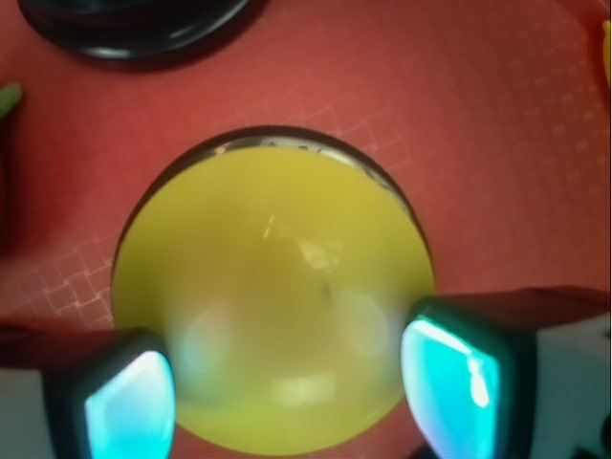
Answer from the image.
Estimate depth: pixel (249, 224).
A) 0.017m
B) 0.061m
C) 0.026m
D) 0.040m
B)

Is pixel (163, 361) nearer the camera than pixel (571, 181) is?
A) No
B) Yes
B)

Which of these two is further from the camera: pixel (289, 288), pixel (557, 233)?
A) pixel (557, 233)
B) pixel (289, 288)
A)

